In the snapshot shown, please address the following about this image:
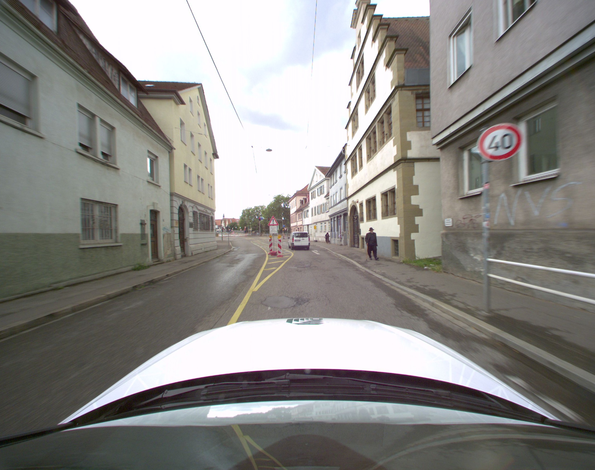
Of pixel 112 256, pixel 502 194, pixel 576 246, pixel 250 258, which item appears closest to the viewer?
pixel 576 246

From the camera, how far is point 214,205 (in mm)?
25550

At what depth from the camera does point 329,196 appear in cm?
3366

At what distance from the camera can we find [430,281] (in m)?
6.52

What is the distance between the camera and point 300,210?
51.6 m

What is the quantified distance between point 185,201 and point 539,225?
18.6 metres

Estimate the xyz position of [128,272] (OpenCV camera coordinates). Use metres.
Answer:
(-7.43, 1.66, 9.53)

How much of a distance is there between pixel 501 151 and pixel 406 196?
6.53m

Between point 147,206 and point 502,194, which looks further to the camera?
point 147,206

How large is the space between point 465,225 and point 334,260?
794cm

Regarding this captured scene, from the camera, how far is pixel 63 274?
6.90 m

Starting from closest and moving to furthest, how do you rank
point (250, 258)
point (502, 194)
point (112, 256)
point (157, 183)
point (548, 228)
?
point (548, 228), point (502, 194), point (112, 256), point (157, 183), point (250, 258)

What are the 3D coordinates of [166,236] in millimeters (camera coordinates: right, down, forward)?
(-8243, 188, 13626)

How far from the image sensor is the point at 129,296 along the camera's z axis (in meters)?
6.25

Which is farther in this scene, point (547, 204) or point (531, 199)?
point (531, 199)

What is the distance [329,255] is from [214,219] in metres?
15.8

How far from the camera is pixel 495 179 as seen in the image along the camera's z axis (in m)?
5.33

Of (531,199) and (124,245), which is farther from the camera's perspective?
(124,245)

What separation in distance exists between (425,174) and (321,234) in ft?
95.5

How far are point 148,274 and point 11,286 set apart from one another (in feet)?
12.7

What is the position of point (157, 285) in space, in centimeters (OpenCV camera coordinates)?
(-496, 176, 766)

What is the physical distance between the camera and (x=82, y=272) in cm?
753

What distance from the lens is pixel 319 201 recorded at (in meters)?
39.1
